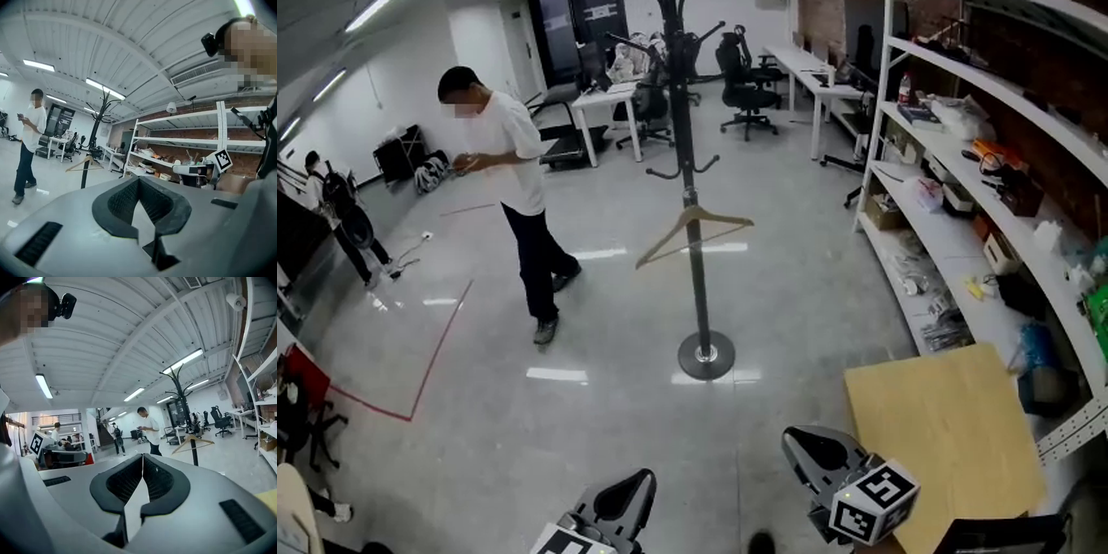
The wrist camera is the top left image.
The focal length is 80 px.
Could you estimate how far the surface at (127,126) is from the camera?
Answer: 4248 mm from the camera.
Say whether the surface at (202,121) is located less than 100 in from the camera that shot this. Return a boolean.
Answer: True
